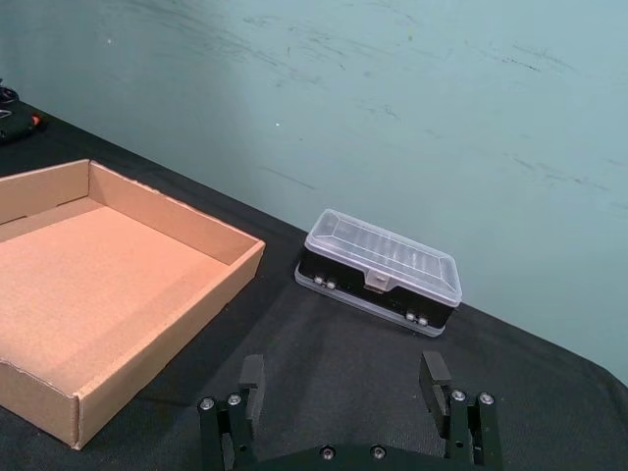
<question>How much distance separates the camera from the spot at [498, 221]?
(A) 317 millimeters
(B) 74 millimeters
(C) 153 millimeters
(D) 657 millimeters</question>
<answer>(D)</answer>
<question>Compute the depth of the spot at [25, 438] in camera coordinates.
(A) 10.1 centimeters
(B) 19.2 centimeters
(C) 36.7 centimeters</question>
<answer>(B)</answer>
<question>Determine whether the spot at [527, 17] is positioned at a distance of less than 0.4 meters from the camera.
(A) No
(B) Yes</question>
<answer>(A)</answer>
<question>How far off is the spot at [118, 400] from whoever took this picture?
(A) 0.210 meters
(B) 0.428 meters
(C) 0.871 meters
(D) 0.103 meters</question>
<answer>(A)</answer>
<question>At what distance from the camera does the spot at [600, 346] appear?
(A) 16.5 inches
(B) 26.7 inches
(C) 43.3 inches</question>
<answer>(B)</answer>
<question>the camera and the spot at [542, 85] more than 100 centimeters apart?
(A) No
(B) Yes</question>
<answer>(A)</answer>
